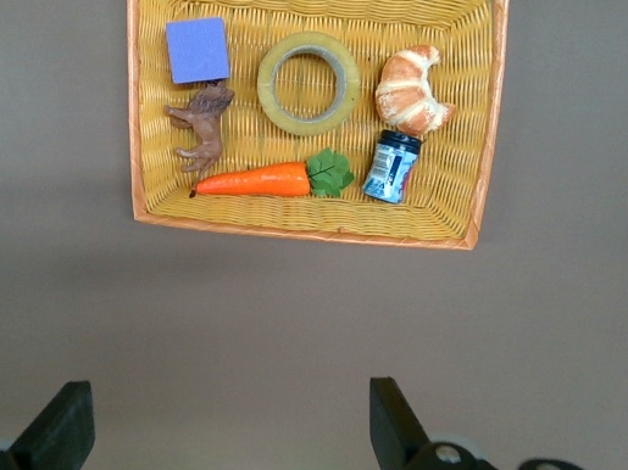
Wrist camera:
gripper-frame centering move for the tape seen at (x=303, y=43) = right by 0.056 m and up by 0.203 m
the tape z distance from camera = 0.503 m
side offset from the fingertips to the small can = right by 0.166 m
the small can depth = 0.531 m
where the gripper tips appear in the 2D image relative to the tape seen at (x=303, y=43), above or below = below
